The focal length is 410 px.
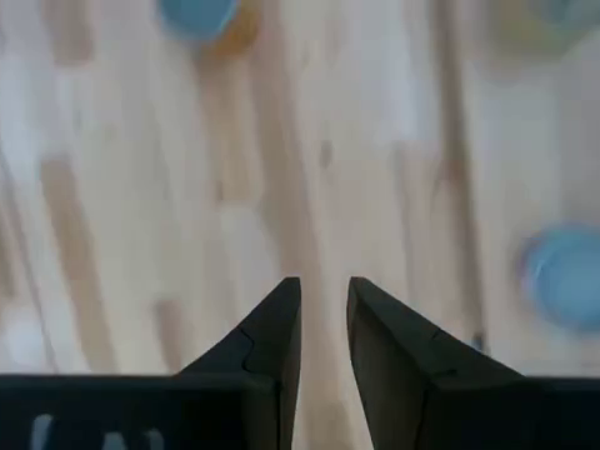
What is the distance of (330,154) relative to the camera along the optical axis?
1.102 feet

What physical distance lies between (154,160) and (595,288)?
35.4 cm

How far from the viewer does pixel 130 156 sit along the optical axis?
0.358 metres

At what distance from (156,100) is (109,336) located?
0.769ft

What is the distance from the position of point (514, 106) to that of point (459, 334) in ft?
0.619

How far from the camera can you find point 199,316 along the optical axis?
1.247 feet

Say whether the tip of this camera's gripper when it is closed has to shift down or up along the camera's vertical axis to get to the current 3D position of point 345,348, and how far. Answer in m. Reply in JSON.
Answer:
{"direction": "down", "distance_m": 0.091}

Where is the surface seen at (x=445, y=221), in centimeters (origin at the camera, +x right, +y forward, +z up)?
(11.8, 33.4, 0.3)

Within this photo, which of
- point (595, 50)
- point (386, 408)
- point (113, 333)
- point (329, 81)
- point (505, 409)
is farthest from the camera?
point (113, 333)

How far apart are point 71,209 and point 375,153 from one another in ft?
0.929

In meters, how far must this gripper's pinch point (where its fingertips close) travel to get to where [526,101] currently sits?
0.233

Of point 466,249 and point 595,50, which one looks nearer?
point 595,50

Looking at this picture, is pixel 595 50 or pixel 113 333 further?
pixel 113 333

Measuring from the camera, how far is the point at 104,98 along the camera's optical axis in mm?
351

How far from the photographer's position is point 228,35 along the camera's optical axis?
315 mm

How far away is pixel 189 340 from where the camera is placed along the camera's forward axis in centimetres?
38.6

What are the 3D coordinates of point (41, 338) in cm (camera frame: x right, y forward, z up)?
(-26.8, 40.8, -11.7)

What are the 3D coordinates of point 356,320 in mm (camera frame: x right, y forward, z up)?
(14, 100, -23)

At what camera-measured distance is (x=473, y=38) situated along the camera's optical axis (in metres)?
0.265

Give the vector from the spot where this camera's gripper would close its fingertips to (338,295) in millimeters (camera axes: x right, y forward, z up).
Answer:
(26, 249, -42)

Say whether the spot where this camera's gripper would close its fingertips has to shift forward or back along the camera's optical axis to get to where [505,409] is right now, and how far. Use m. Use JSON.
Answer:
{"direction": "back", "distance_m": 0.063}

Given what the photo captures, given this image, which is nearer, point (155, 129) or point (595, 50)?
point (595, 50)

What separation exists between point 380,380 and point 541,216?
245 mm

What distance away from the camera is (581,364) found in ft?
0.973

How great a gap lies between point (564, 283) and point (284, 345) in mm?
284

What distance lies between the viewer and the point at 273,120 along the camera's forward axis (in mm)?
337

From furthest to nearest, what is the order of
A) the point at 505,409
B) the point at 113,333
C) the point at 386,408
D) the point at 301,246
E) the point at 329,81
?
1. the point at 113,333
2. the point at 301,246
3. the point at 329,81
4. the point at 386,408
5. the point at 505,409
